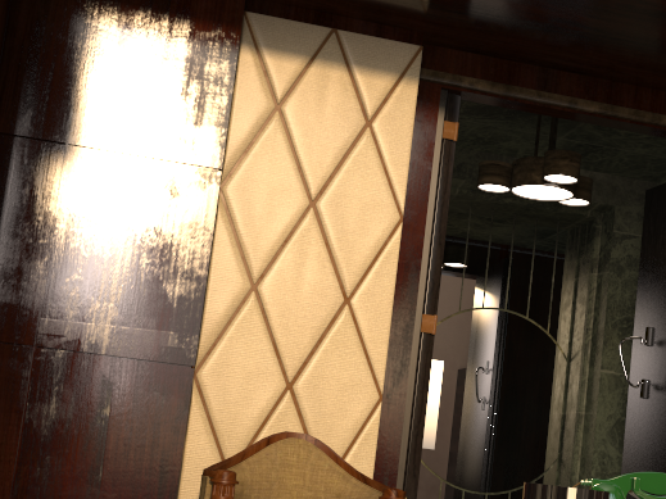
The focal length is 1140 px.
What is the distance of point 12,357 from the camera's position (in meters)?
3.34

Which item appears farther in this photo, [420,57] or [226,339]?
[420,57]

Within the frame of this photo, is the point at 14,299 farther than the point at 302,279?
No

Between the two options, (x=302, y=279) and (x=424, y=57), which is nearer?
(x=302, y=279)

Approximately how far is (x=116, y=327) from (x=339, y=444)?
2.54 ft

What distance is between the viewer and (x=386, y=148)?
3.73 meters

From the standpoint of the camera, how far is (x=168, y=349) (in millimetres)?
3416

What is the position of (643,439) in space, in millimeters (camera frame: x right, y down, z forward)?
(1265, 773, 4534)

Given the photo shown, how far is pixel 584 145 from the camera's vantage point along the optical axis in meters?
5.18

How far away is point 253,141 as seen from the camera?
3.67 meters

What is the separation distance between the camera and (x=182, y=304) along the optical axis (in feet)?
11.3

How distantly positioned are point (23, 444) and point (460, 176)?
277 centimetres

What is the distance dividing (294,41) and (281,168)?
421mm

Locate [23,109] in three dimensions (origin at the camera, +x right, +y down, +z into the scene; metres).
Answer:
(-0.91, -0.41, 3.46)

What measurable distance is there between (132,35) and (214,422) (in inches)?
47.5

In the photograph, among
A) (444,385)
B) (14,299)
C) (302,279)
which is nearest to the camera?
(14,299)

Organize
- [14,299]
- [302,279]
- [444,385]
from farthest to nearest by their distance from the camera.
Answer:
[444,385] → [302,279] → [14,299]

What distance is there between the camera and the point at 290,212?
11.9ft

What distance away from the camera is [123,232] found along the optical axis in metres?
3.45

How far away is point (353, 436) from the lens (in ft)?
11.7

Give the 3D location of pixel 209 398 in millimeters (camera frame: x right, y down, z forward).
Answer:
(-377, 457, 3505)

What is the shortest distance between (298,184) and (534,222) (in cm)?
245

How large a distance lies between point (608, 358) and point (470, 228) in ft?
3.14
